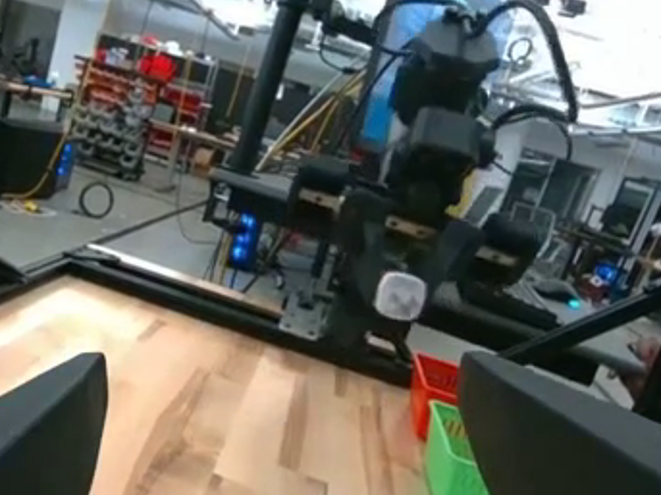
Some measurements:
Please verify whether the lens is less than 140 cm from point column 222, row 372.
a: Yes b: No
a
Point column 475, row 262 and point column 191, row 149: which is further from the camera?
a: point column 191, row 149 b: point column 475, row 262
a
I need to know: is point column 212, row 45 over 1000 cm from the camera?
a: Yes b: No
b
